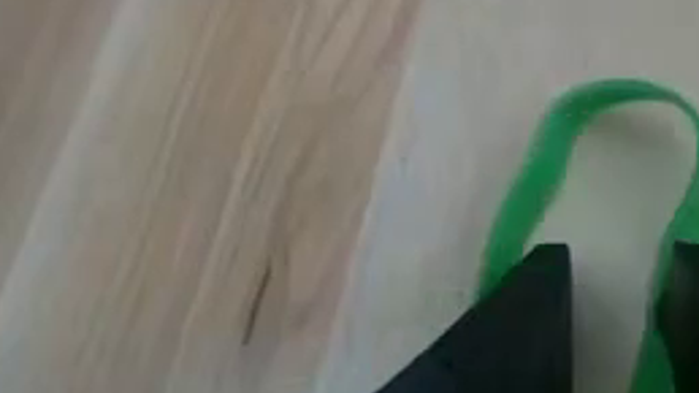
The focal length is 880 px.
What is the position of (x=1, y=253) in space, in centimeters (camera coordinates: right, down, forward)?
(-3.9, 0.6, 11.3)

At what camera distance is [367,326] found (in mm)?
101

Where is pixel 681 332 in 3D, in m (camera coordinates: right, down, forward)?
(0.036, 0.015, 0.091)

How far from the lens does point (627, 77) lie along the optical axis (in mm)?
102

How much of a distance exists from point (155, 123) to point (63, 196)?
1.3 cm

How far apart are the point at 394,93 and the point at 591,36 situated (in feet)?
0.084

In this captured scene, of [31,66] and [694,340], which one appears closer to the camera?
[694,340]

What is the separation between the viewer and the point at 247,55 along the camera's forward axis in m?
0.114

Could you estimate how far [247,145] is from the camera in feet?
0.362

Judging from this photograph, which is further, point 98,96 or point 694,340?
point 98,96

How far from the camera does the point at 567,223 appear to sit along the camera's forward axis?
3.93 inches

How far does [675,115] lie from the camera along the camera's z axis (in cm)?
9.9

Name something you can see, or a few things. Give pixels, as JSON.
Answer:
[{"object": "green rubber band", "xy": [613, 153]}]

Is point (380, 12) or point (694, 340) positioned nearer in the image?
point (694, 340)

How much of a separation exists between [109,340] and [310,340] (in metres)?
0.023

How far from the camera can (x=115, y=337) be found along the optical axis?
0.107 metres

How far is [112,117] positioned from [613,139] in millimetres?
61

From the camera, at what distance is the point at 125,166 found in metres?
0.113
